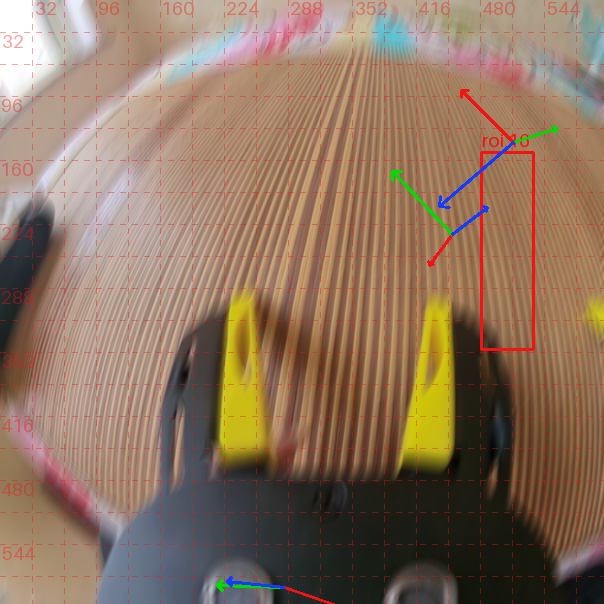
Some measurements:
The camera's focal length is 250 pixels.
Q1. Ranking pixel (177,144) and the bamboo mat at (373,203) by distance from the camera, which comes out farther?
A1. Pixel (177,144)

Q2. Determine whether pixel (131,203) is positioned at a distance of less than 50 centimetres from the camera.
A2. Yes

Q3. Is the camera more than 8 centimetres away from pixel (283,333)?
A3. Yes

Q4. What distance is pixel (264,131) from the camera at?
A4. Around 23.3 centimetres

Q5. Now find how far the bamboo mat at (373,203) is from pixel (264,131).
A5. Around 15.4 centimetres

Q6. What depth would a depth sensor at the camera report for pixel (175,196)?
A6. Around 21.1 centimetres

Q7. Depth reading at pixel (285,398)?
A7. Around 12.8 centimetres

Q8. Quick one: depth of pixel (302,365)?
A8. Around 13.4 centimetres

